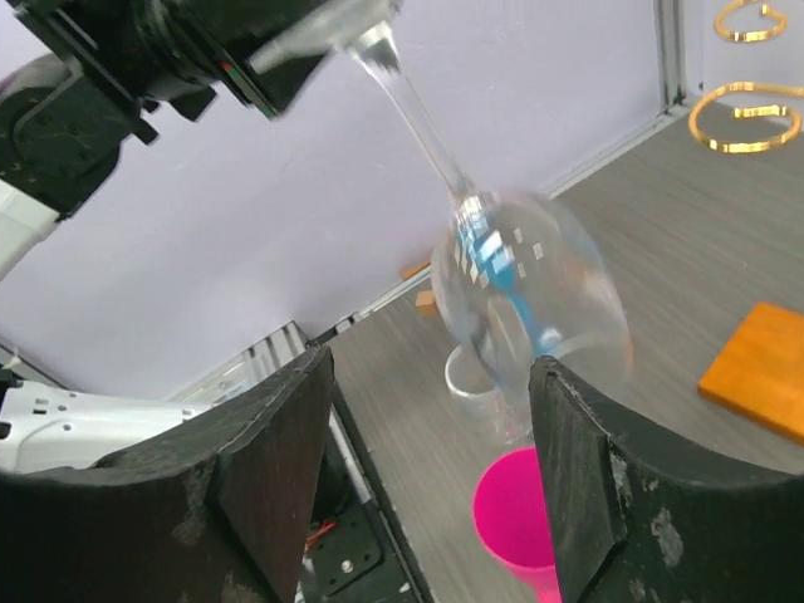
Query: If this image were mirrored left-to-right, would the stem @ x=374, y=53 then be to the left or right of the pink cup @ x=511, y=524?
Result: Right.
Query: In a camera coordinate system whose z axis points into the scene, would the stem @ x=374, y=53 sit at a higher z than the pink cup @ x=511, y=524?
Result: No.
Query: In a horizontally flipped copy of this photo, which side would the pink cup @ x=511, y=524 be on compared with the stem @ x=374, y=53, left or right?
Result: Left.
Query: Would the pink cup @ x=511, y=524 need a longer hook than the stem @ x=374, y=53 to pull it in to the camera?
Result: Yes.
